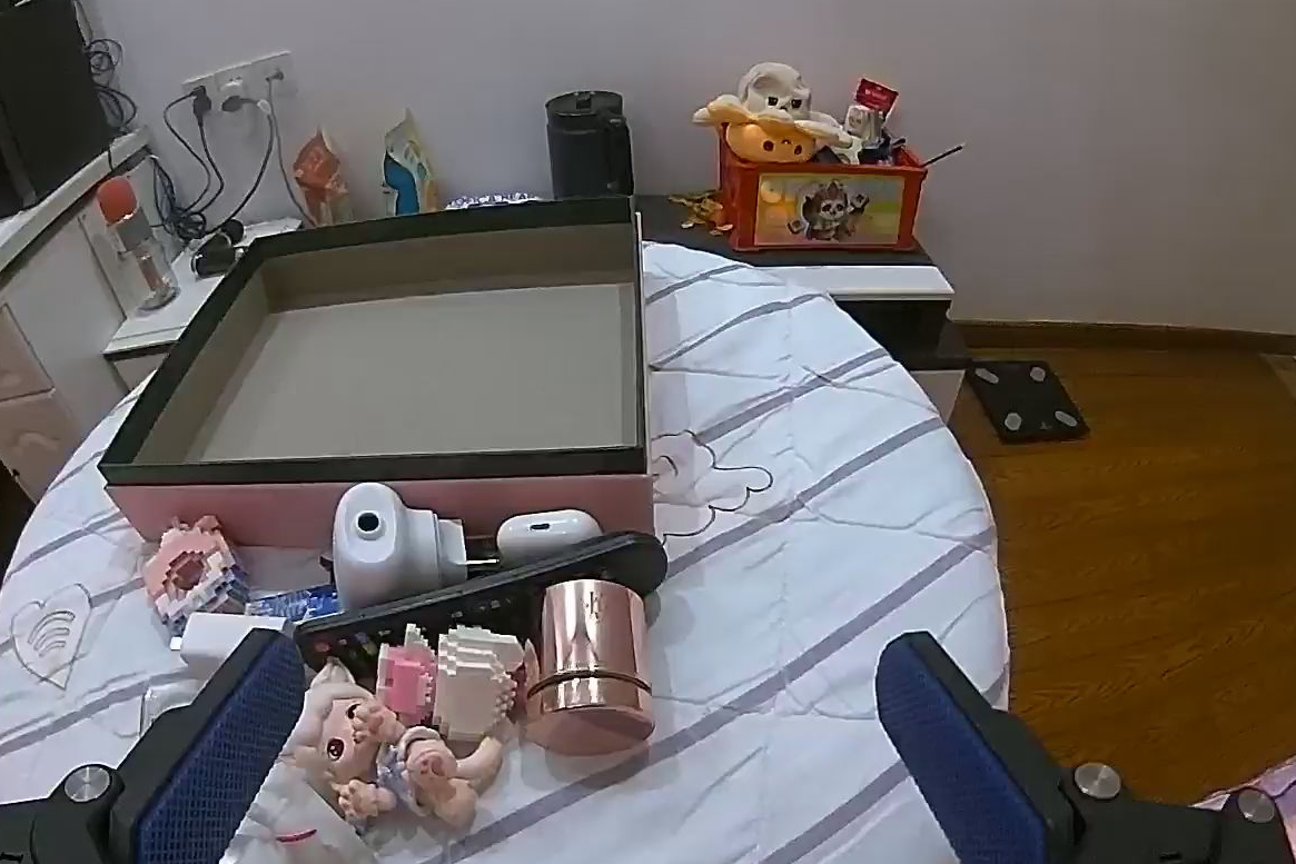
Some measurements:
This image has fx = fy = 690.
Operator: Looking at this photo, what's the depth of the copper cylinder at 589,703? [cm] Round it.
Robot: The depth is 22cm.
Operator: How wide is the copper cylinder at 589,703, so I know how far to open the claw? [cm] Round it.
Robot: That'd be about 4cm.
